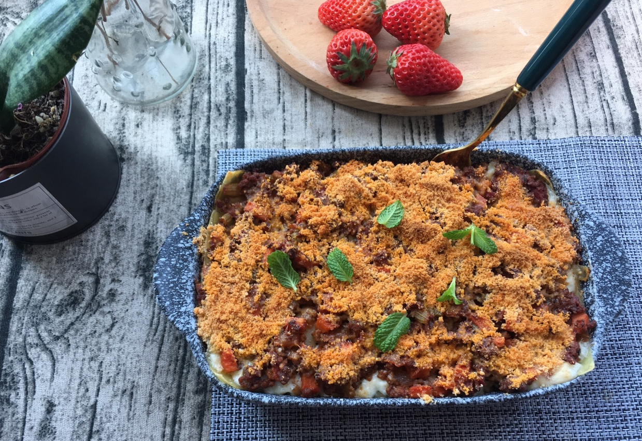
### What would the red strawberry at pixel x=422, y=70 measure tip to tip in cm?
5 centimeters

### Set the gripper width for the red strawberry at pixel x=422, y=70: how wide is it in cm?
3 centimeters

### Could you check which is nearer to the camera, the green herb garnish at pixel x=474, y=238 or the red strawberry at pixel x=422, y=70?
the green herb garnish

